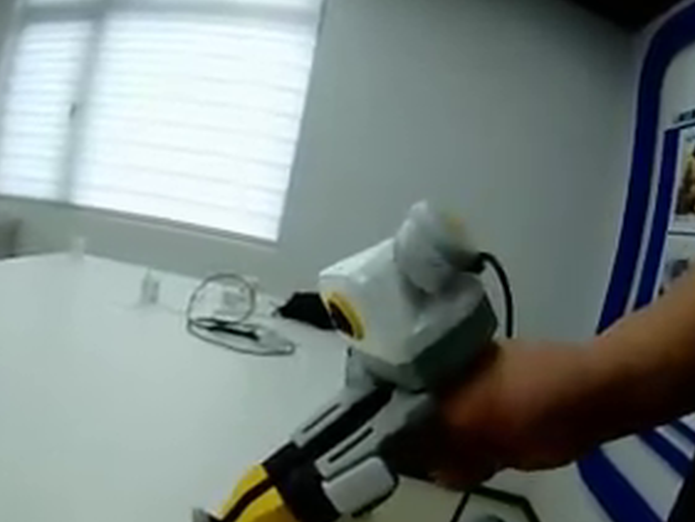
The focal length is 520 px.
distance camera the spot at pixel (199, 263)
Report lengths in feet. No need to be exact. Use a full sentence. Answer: Measured from the camera, the spot at pixel (199, 263) is 8 ft away.
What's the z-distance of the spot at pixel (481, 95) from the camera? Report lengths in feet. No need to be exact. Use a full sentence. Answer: The distance from the camera to the spot at pixel (481, 95) comes out to 8 ft.
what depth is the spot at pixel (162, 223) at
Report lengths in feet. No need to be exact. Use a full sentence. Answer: Looking through the camera, the spot at pixel (162, 223) is about 8 ft away.
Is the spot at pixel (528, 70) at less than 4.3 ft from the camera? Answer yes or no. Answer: no
